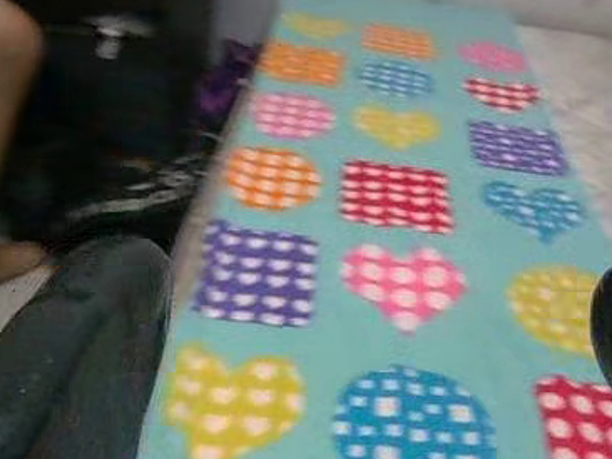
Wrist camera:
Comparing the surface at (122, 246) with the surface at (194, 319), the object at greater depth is the surface at (194, 319).
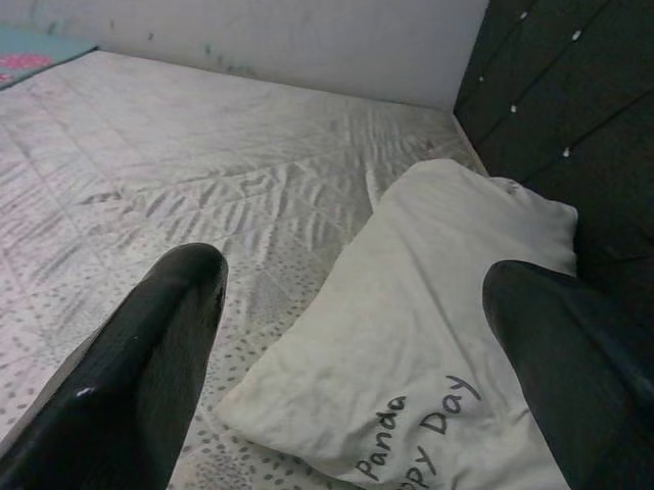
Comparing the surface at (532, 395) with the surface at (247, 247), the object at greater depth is the surface at (247, 247).
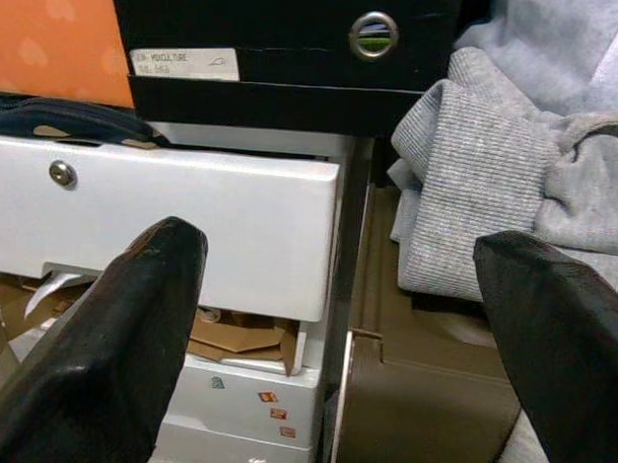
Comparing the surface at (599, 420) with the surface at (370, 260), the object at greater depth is the surface at (370, 260).
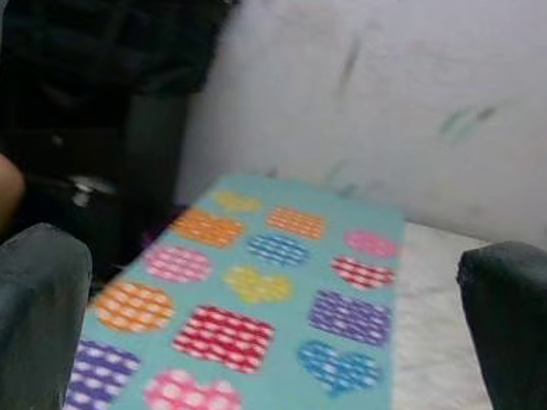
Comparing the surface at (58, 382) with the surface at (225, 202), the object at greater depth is the surface at (225, 202).
